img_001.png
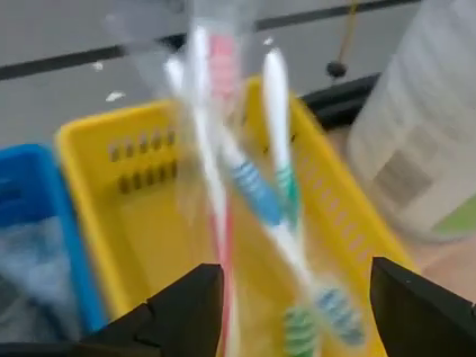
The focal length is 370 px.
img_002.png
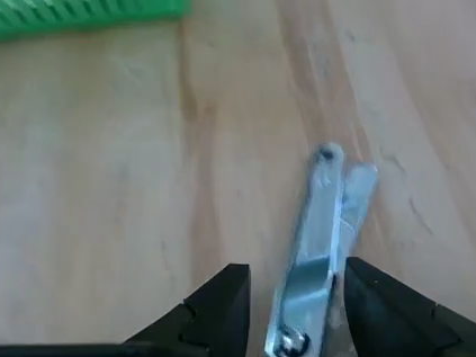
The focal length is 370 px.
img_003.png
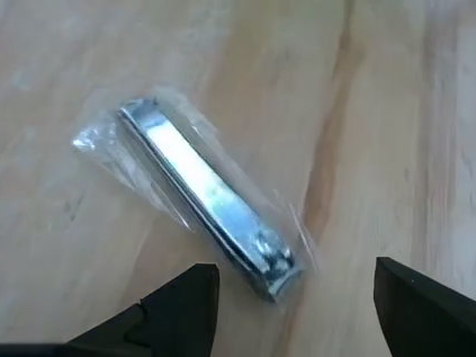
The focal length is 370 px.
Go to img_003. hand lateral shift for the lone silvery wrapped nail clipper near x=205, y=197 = left: 0.028 m
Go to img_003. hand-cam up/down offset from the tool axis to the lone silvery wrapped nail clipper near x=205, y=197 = up: 0.018 m
